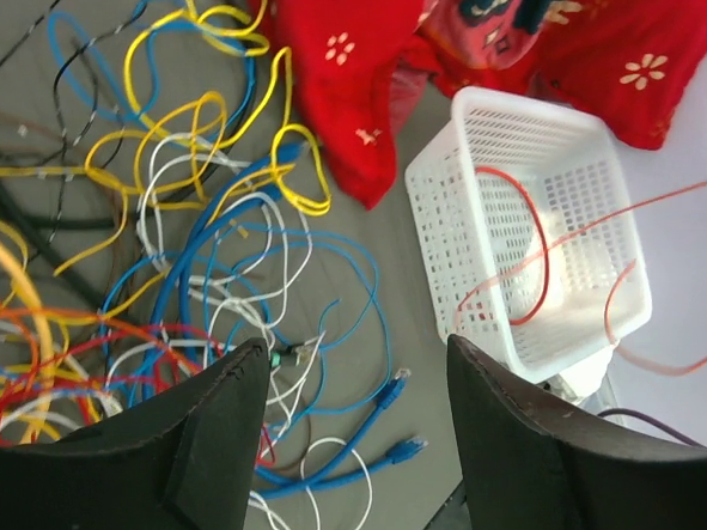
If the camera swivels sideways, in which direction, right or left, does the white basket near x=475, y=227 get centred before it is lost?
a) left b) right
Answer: b
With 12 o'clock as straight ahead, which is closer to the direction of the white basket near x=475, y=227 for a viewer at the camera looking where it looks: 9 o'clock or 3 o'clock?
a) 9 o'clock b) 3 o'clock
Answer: b
